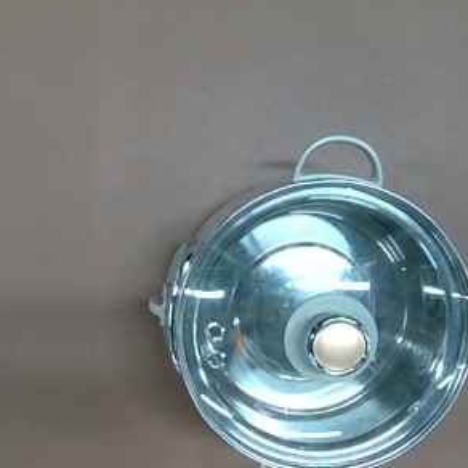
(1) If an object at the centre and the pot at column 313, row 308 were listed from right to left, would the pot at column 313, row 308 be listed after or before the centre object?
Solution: before
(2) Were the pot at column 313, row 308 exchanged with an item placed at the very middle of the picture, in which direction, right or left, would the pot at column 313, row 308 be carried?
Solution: left
